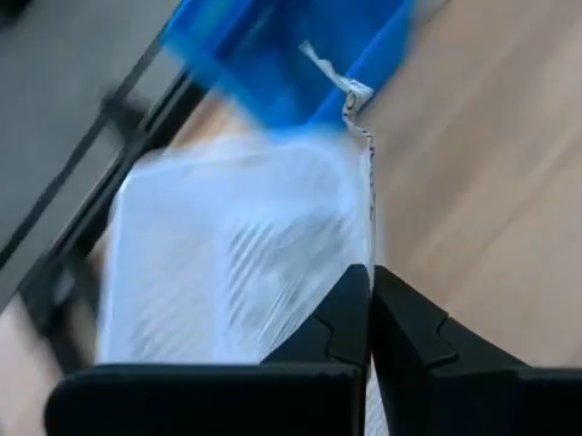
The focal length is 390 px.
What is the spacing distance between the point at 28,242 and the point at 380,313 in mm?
2157

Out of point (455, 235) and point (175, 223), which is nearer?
point (455, 235)

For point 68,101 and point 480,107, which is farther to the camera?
point 68,101

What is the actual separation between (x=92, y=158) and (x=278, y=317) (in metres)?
1.769

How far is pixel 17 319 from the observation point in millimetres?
405

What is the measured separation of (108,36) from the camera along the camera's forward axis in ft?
6.213

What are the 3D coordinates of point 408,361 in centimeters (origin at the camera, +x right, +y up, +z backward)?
(2.0, -2.5, -6.5)

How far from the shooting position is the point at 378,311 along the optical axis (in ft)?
0.273

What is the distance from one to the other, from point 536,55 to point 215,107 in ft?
0.790

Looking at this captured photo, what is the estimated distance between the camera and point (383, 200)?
0.254 metres

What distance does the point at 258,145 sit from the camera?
0.205 metres

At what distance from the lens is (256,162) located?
0.217 meters

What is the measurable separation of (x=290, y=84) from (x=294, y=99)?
1.4 cm

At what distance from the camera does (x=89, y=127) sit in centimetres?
183.3

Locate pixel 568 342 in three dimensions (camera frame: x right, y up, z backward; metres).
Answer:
(0.146, -0.065, -0.191)

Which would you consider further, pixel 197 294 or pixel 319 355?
pixel 197 294

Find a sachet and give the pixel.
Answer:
(365,158)

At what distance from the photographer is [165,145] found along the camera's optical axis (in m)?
0.344
